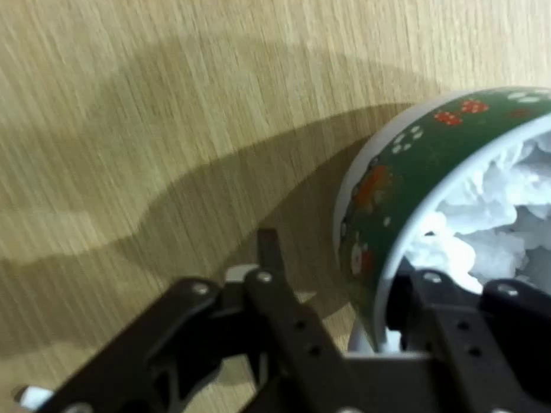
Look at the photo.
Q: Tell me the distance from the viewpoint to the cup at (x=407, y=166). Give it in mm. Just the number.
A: 140
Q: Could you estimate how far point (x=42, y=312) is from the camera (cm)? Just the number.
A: 21.0
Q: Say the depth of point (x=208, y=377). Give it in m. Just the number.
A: 0.118
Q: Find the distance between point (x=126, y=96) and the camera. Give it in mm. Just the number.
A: 178
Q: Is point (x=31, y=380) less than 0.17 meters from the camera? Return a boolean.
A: False
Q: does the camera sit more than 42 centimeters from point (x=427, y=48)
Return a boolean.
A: False
